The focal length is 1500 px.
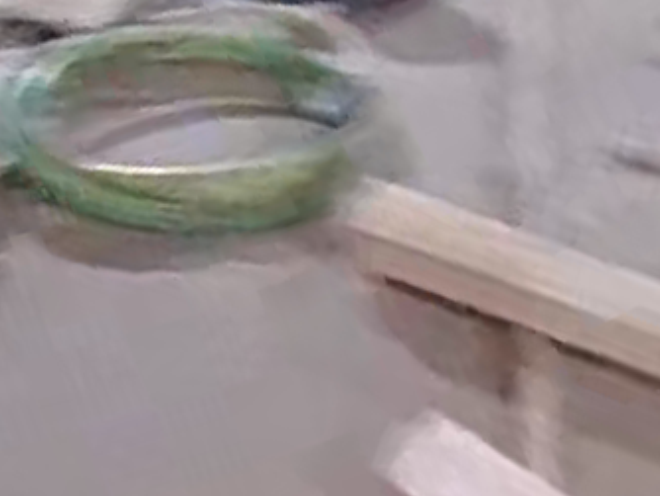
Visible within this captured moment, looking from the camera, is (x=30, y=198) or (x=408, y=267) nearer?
(x=408, y=267)

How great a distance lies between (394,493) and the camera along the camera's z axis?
794 millimetres

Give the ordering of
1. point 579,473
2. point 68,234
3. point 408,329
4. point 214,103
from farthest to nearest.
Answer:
1. point 214,103
2. point 68,234
3. point 408,329
4. point 579,473

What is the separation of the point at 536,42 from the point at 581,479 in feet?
2.43

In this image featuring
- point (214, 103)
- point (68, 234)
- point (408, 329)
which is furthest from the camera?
point (214, 103)

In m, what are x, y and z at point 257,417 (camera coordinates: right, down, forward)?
(-0.049, 0.114, 1.005)

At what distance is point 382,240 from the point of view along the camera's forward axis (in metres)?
1.00

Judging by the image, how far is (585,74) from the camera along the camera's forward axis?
129.8cm

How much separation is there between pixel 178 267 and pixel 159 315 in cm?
4.1

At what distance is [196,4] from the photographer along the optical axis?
130.4 cm

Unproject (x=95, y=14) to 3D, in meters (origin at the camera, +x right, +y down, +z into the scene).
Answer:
(-0.203, -0.202, 1.304)

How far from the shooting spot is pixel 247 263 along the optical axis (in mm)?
1043

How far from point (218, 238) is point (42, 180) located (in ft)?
0.48

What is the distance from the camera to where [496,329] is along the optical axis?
0.96m

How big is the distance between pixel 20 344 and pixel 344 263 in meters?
0.23

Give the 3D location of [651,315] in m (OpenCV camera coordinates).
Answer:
(0.200, 0.042, 0.938)

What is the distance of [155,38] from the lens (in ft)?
4.24

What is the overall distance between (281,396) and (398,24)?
577 millimetres

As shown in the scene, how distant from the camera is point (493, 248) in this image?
981 millimetres

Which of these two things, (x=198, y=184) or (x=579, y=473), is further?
(x=198, y=184)

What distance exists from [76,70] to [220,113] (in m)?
0.13

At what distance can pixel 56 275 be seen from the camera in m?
1.06

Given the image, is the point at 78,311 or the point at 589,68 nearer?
the point at 78,311
